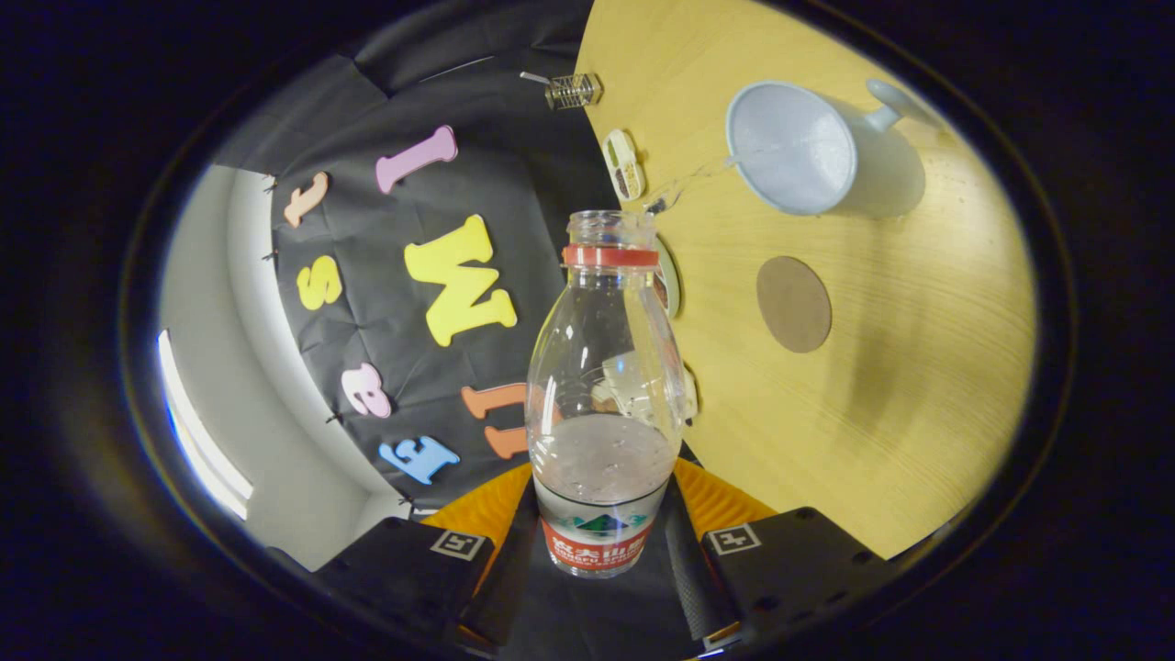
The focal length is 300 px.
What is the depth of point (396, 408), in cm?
86.6
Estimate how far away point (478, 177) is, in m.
0.635
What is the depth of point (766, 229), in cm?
24.9
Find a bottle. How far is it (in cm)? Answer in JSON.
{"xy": [606, 379], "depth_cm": 8.7}
